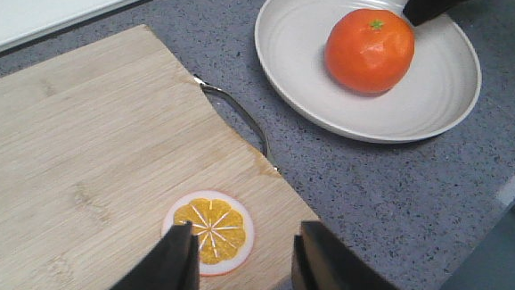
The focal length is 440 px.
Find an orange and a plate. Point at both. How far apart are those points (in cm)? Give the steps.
Orange: at (370, 49), depth ~ 35.3 cm
Plate: at (290, 35), depth ~ 41.4 cm
Difference across the image ~ 6.4 cm
Depth difference = 41.4 - 35.3 = 6.1 cm
Distance = sqrt(difference across the image**2 + depth difference**2) = sqrt(6.4**2 + 6.1**2) = 8.8 cm
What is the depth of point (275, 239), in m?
0.28
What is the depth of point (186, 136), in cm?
31.9
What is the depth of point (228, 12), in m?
0.43
